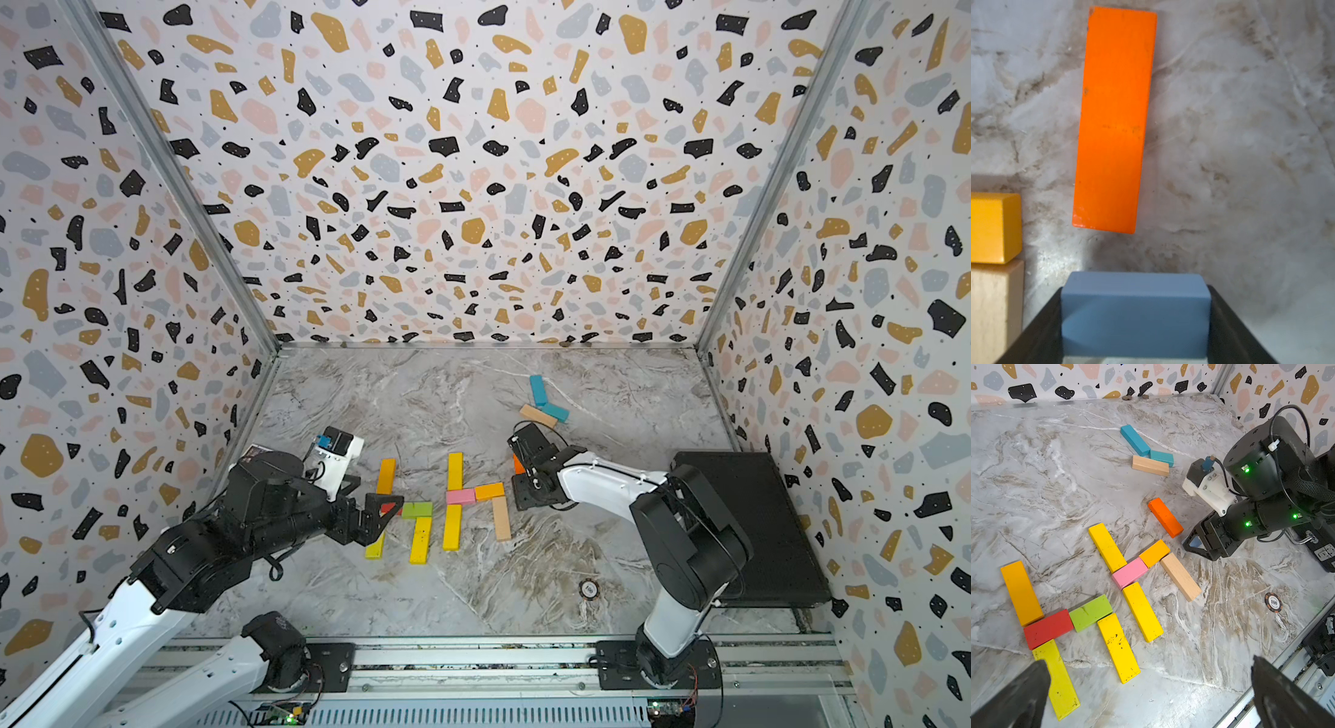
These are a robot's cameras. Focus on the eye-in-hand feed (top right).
Relative to the camera, the marble table at [1290, 157] sits at a depth of 10.7 centimeters.
The estimated depth of the orange-red block at [1113, 119] from the camera is 8.6 centimeters.
The blue block at [1135, 311] is at a depth of 8.1 centimeters.
The distance of the orange-red block at [1113, 119] from the marble table at [1290, 157] is about 8.8 centimeters.
The camera depth at the spot at pixel [1021, 208] is 10.0 centimeters.
